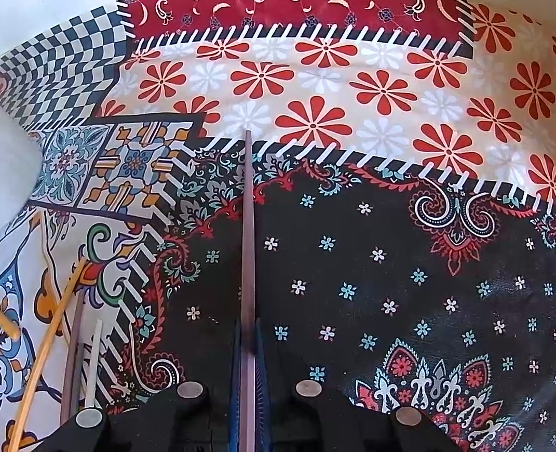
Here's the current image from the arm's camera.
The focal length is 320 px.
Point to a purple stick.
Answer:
(247, 238)
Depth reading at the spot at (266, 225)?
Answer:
0.144 m
